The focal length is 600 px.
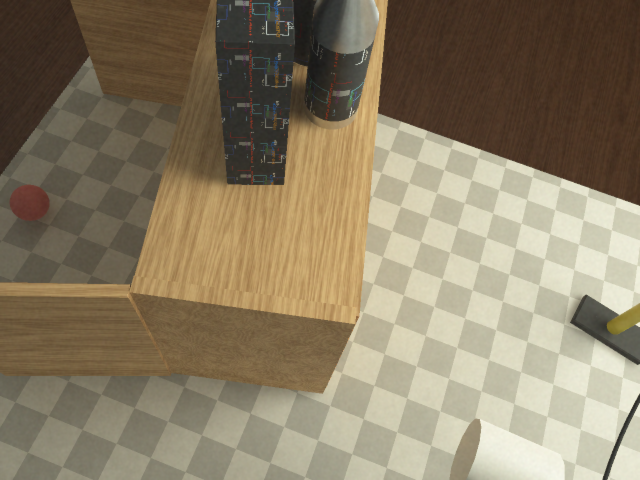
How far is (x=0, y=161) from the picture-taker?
204.4cm

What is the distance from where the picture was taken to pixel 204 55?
722 mm

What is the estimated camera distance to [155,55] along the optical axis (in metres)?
0.970

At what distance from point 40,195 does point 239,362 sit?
0.428m

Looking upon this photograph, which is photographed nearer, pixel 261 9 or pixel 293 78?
pixel 261 9

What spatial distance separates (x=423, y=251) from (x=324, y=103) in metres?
0.420

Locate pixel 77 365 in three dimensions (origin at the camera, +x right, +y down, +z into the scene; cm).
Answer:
(-32.6, 16.8, 80.5)

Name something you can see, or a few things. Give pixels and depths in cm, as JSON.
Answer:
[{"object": "box", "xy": [255, 87], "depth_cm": 50.8}]

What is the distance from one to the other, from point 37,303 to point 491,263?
2.295 feet

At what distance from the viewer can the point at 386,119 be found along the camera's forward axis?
111.5 cm

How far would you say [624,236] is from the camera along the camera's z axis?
1.050m

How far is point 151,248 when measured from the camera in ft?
1.986

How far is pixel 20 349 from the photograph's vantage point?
732mm

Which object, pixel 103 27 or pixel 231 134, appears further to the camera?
pixel 103 27

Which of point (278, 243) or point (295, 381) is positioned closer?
point (278, 243)

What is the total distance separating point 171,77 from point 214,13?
28.5cm

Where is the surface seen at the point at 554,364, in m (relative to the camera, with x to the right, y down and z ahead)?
(0.366, 0.194, 0.934)

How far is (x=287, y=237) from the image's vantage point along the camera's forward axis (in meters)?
0.625
